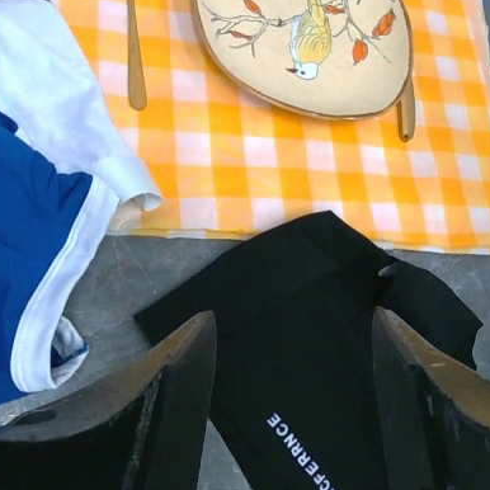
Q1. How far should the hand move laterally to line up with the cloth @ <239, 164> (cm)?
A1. 4.2 cm left

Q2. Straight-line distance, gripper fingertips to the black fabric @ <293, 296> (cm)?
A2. around 20.5 cm

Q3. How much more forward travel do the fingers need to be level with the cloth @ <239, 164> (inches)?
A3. around 8.2 in

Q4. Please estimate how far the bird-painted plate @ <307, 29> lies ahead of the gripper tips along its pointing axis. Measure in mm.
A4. around 334 mm

